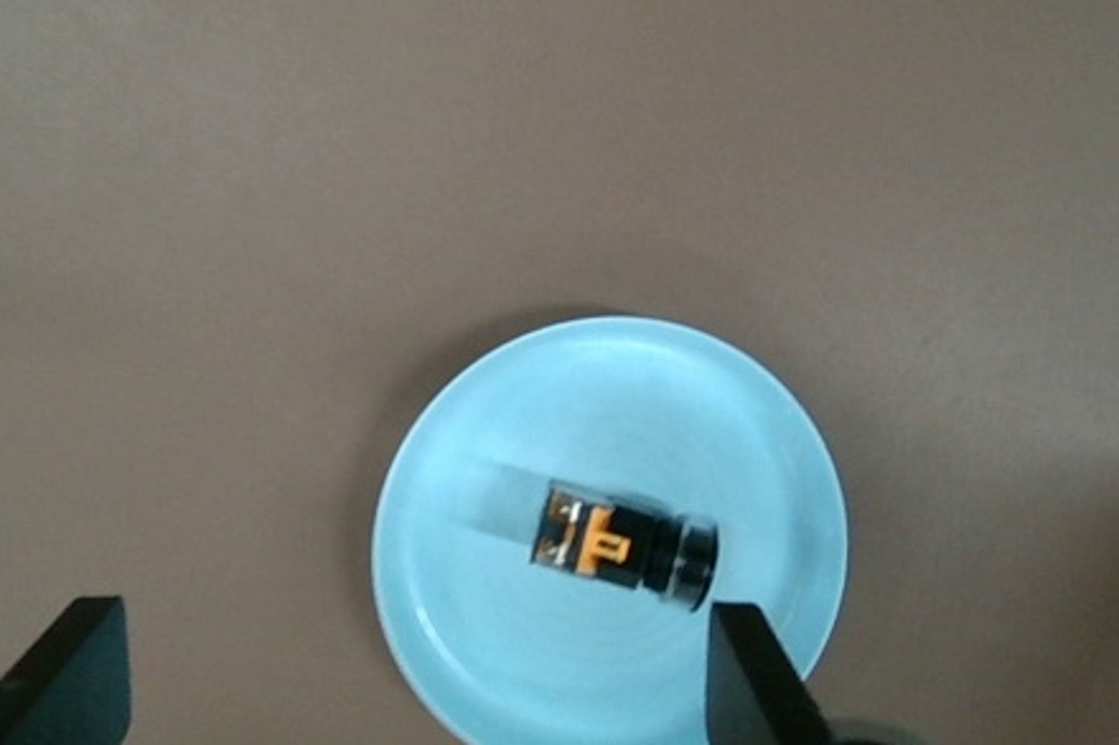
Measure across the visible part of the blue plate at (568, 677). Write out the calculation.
Physical size ≈ 18.8 cm
Edges: (426, 705), (785, 390)
Size in the image = √((785 − 426)² + (705 − 390)²) = 478 px
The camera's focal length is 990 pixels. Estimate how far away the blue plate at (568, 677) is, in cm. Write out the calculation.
Distance = focal length × physical size / size in the image = 990 × 18.8 / 478 = 38.9 cm
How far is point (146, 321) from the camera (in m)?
0.388
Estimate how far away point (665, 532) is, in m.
0.369
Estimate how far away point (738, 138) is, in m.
0.398
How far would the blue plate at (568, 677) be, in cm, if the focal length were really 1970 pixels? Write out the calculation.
Distance = focal length × physical size / size in the image = 1970 × 18.8 / 478 = 77.5 cm
